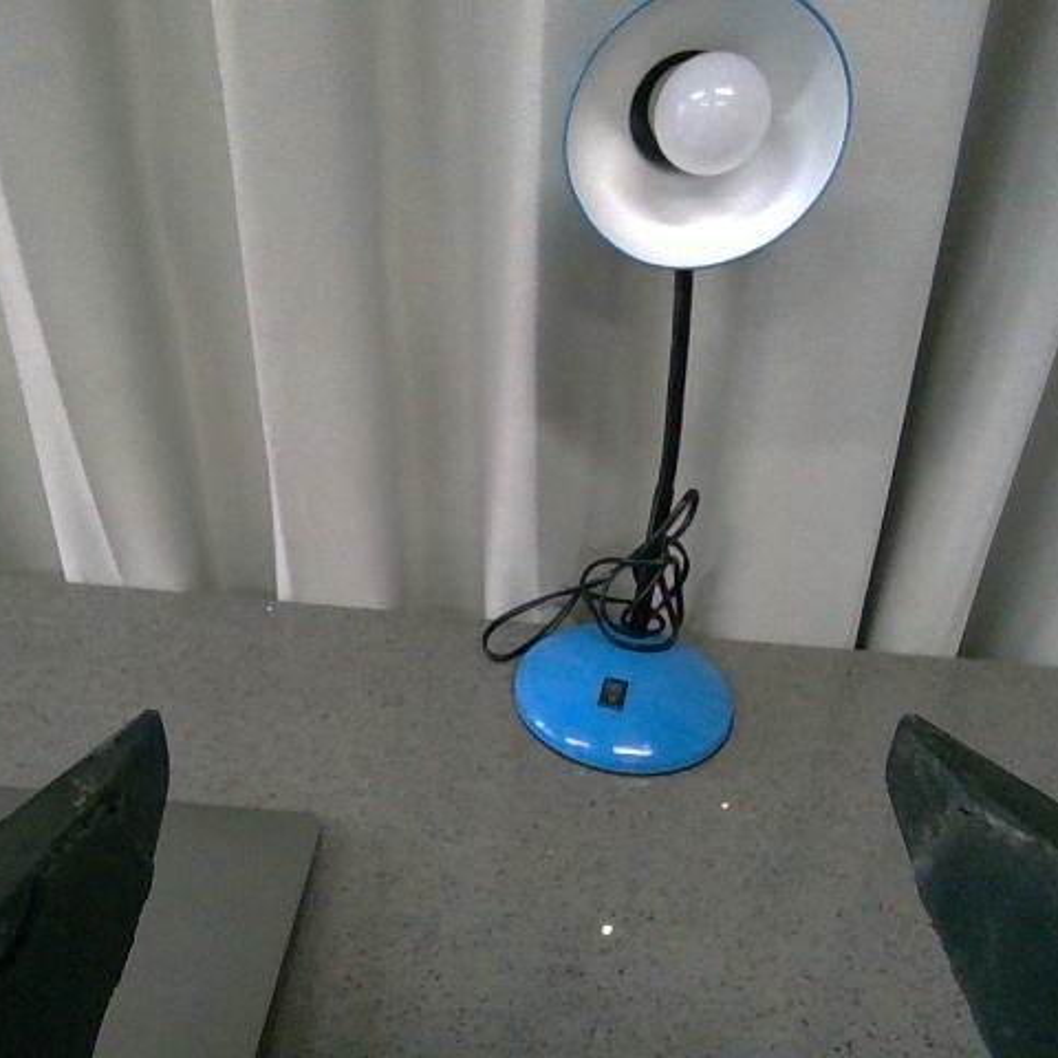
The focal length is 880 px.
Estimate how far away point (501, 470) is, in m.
0.589
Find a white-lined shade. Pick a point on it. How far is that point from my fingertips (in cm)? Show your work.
Where the fingertips would meet: pixel (508, 736), depth ~ 10.0 cm
White-lined shade: pixel (704, 217), depth ~ 39.9 cm
Ahead = object depth - fingertip depth = 39.9 - 10.0 = 29.9 cm
Right of the fingertips ~ 11.3 cm
Down from the fingertips ~ -17.0 cm
Distance = sqrt(ahead**2 + right**2 + down**2) = sqrt(29.9**2 + 11.3**2 + (-17.0)**2) = 36.2 cm
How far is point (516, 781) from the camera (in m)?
0.512
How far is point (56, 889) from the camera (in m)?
0.075
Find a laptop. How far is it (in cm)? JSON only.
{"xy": [208, 913], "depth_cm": 42.3}
